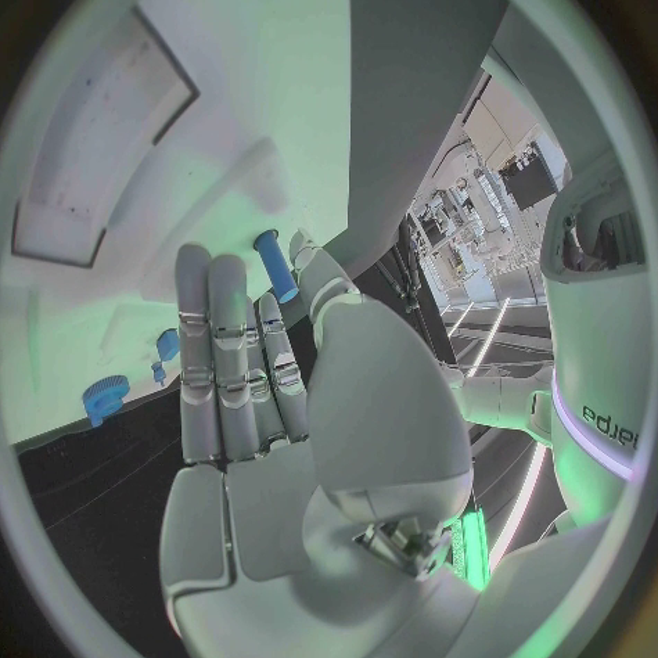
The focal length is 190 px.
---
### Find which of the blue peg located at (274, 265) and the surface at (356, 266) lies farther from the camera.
the surface at (356, 266)

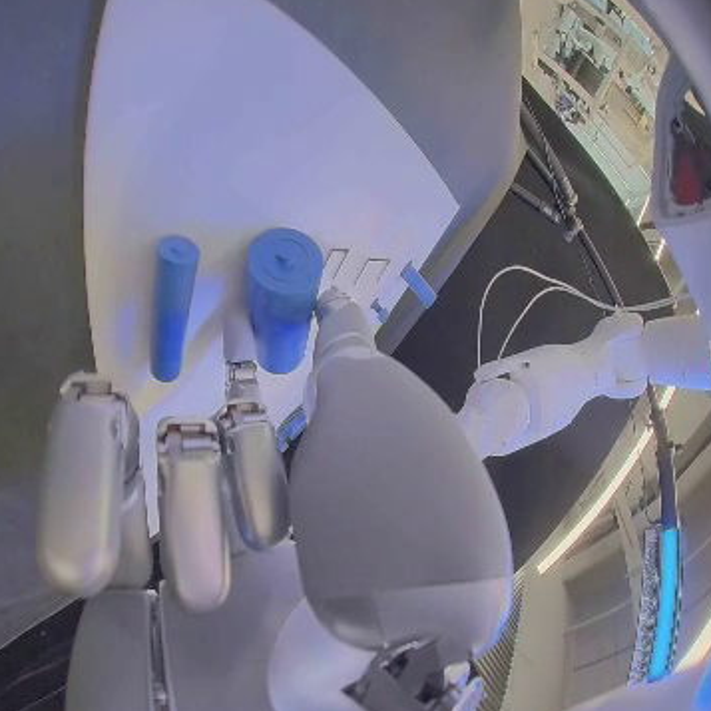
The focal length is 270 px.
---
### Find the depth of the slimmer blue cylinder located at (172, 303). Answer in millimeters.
73 mm

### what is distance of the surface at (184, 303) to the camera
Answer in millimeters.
77 mm

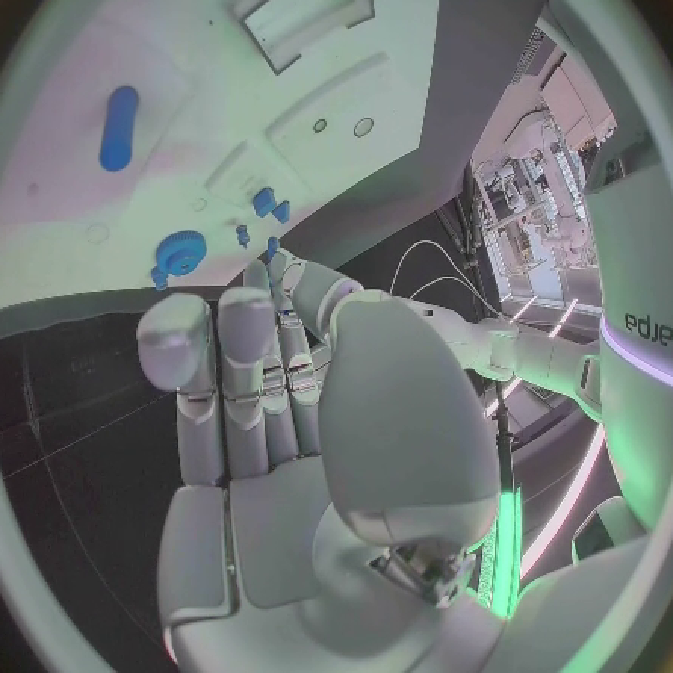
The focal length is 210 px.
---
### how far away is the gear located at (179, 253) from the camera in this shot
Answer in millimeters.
178 mm

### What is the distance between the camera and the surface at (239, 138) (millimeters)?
121 mm

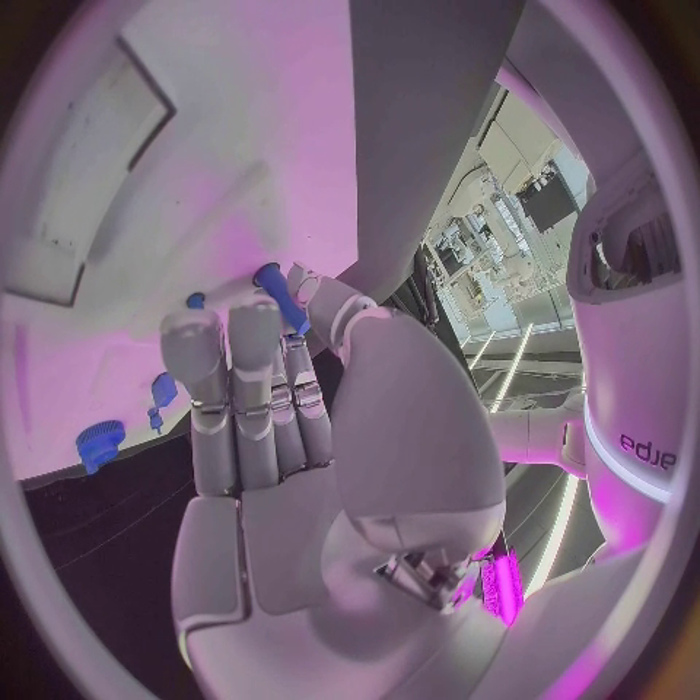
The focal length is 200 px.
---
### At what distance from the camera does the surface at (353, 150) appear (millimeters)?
94 mm

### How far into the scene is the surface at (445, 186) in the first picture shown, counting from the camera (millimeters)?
1868 mm

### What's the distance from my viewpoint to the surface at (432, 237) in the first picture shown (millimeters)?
2866 mm

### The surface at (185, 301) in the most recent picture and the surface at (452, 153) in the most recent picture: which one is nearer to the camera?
the surface at (185, 301) in the most recent picture

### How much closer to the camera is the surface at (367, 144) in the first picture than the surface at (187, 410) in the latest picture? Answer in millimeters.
124 mm

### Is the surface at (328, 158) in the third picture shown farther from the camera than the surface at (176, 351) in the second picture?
yes

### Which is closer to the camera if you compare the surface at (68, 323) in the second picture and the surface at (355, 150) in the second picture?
the surface at (68, 323) in the second picture

